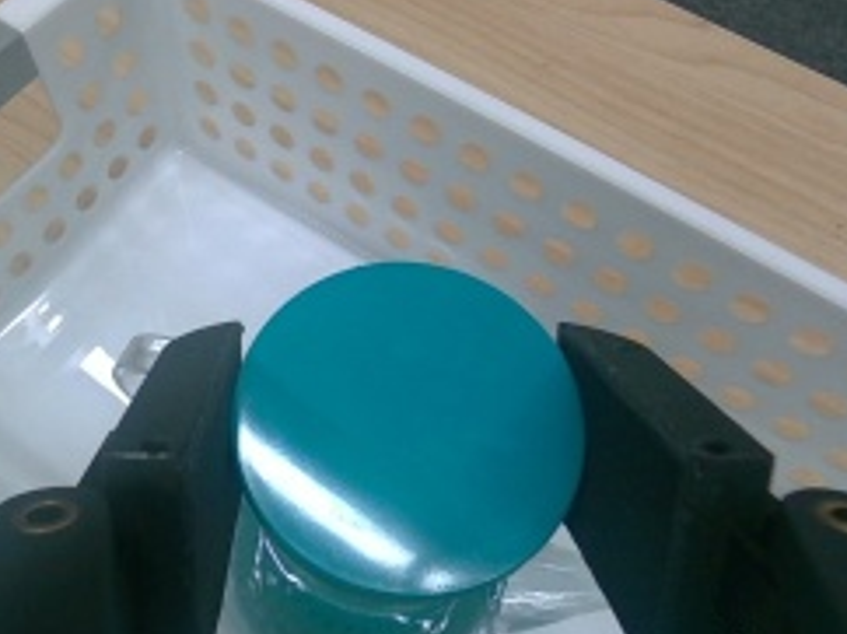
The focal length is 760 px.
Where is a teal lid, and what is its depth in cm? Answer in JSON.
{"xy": [407, 397], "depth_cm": 8.4}
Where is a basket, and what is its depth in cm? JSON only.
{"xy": [274, 152], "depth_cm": 22.7}
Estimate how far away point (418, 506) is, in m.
0.08
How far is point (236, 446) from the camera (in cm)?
8.2
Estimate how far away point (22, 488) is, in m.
0.20
